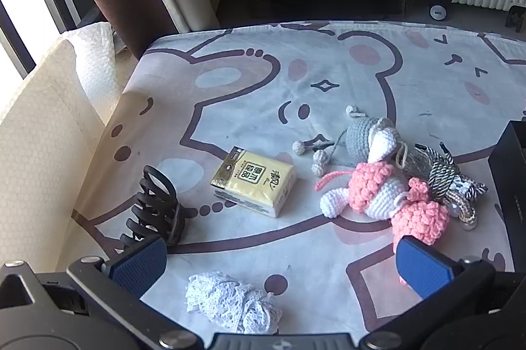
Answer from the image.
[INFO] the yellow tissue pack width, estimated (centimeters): 7.6
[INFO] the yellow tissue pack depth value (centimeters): 34.3
